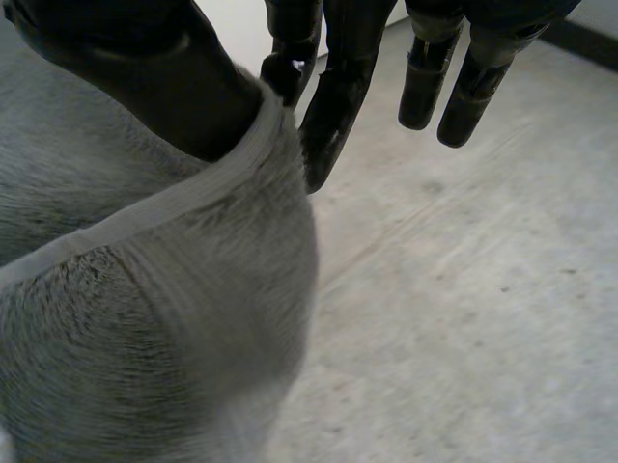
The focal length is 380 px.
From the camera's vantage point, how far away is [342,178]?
85.1 centimetres

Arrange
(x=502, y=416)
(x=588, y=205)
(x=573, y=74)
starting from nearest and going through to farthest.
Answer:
(x=502, y=416)
(x=588, y=205)
(x=573, y=74)

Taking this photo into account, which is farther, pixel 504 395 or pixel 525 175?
pixel 525 175

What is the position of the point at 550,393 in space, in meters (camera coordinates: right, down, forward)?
(0.377, 0.254, 0.580)

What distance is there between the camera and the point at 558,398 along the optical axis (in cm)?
57.5

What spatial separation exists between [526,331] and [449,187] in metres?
0.336

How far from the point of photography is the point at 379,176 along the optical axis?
85.7cm

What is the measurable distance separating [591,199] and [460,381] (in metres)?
0.542

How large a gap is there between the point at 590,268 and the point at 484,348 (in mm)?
292

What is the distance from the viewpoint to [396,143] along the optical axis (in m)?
0.924

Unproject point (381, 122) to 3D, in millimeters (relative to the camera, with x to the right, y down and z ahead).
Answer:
(194, -269, 969)

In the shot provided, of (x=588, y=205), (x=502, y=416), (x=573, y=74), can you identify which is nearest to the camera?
(x=502, y=416)

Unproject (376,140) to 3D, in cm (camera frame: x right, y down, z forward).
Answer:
(17.2, -21.5, 93.0)

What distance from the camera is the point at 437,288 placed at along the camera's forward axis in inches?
27.02

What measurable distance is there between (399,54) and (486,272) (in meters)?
0.766

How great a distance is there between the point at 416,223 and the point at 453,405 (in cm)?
34.7

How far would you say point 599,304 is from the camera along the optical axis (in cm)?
67.2

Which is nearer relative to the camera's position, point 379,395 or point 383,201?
point 379,395

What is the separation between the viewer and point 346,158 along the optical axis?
890mm

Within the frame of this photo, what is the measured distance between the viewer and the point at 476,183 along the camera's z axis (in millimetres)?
845

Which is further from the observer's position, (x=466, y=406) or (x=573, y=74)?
(x=573, y=74)

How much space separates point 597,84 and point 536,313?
2.750 feet

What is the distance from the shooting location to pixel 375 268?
71.1 cm
